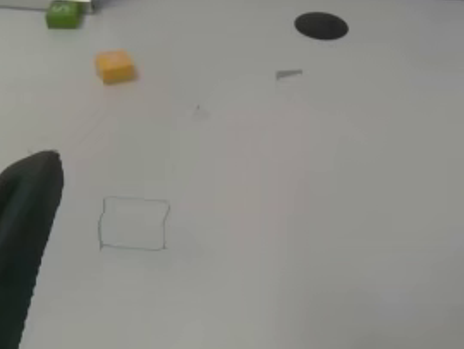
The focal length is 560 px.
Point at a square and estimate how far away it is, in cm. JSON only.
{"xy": [133, 217], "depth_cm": 41.0}
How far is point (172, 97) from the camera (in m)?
0.51
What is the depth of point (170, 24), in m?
0.60
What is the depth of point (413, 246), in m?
0.40
